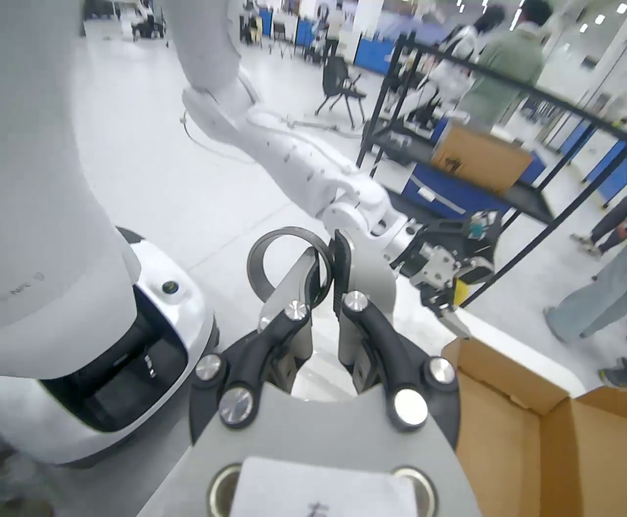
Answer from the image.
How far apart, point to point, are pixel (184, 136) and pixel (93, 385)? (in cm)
230.4 cm
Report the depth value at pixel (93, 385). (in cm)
57.3 cm
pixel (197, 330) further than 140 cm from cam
no
